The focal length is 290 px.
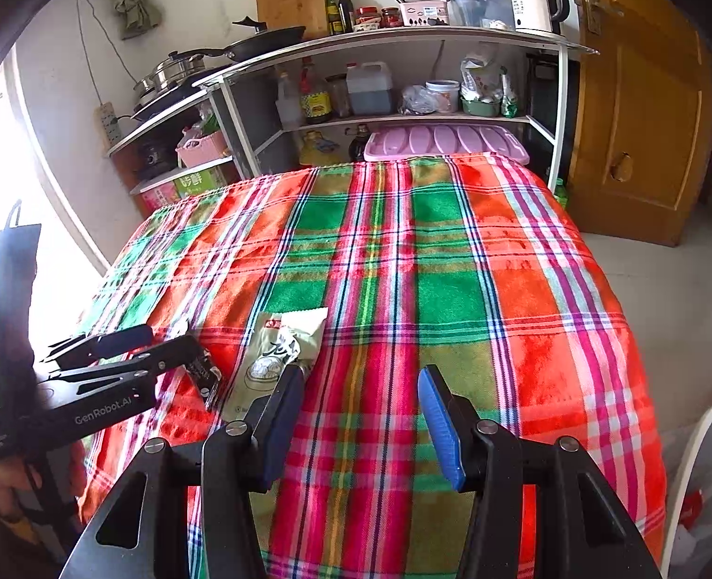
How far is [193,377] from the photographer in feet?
0.531

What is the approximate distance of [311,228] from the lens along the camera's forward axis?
10.28 inches

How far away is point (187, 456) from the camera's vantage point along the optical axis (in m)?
0.065

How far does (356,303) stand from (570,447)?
0.506ft

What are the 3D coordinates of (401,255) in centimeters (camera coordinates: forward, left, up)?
(21.5, -3.4, 2.6)

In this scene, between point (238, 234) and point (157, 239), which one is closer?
point (238, 234)

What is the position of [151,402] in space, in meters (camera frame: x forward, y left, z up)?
(0.111, 0.104, -0.056)

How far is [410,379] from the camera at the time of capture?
148 mm

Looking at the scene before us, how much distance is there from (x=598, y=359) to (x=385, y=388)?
133mm

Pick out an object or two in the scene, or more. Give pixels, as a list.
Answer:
- wooden door (642, 126)

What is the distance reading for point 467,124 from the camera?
936mm

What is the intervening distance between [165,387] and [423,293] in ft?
0.651

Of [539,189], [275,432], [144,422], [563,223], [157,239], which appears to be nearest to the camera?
[275,432]

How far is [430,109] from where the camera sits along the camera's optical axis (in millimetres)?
891

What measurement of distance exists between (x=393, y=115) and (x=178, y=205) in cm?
87.9

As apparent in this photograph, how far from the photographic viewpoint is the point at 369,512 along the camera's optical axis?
10.5cm

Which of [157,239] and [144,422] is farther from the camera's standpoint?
[157,239]

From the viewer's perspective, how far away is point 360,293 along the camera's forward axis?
0.651 feet
